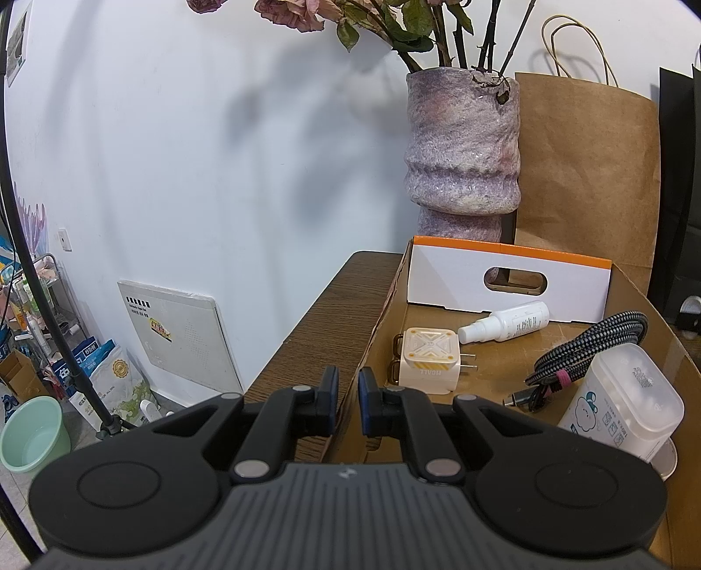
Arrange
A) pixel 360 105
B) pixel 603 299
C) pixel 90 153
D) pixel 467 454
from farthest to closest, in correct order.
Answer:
pixel 90 153
pixel 360 105
pixel 603 299
pixel 467 454

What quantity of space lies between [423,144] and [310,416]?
29.4 centimetres

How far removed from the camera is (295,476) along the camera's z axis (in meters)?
0.056

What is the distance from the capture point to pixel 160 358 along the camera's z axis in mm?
931

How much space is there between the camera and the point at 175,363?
2.968 feet

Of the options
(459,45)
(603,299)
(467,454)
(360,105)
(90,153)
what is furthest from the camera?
(90,153)

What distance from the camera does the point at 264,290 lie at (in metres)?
0.633

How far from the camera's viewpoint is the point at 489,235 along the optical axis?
1.117 ft

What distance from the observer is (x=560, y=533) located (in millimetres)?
34

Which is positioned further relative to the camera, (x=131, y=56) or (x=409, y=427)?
(x=131, y=56)

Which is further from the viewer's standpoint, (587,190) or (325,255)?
(325,255)

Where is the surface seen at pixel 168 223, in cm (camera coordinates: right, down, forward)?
(-40.6, -15.5, 64.1)

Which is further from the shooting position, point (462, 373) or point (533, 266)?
point (533, 266)

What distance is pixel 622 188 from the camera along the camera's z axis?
27.4 cm

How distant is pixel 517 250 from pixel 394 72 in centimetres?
29.0

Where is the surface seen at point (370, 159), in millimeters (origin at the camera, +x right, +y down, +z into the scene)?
(30, -192, 445)

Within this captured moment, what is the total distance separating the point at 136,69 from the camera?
1.549 feet

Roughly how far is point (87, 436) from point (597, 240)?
5.740 ft

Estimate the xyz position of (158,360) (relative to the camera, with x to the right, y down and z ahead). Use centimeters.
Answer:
(-63.4, 22.4, 94.1)

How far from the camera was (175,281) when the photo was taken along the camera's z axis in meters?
0.724

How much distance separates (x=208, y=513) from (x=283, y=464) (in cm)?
2.0

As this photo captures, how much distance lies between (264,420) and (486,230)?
0.329 m

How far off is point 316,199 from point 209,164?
0.227 m
